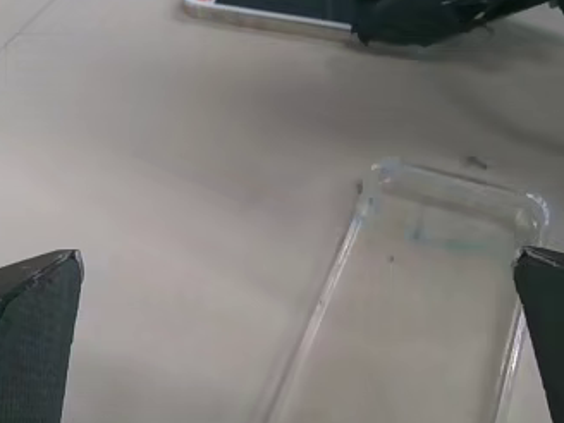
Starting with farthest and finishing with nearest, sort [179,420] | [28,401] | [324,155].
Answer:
[324,155] > [179,420] > [28,401]

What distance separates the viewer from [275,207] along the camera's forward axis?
9.22 inches

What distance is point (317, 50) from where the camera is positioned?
284 mm

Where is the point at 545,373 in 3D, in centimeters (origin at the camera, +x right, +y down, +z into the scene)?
(3.6, 2.2, 9.4)

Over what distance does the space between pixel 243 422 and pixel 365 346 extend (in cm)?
4.2

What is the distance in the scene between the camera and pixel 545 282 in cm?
9.4

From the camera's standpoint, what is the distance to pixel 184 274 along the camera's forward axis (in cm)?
21.7

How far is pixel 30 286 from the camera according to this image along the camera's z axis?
80 millimetres

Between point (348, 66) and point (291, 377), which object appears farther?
point (348, 66)

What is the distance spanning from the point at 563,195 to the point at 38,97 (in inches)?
7.98

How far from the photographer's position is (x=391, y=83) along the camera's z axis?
26.9cm

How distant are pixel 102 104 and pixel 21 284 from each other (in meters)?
0.204

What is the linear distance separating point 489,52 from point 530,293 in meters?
0.197

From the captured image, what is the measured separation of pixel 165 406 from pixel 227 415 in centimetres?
1.8

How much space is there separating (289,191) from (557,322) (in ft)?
0.501

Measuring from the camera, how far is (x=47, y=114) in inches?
10.62

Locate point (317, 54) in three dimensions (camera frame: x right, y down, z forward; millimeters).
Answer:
(14, -64, 282)

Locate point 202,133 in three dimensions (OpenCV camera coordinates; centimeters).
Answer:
(-3.1, -3.0, 25.9)

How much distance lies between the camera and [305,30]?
286 millimetres

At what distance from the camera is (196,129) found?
260 millimetres

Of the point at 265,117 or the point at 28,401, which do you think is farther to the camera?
the point at 265,117

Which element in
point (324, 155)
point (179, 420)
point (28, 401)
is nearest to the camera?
point (28, 401)

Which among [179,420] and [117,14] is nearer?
[179,420]
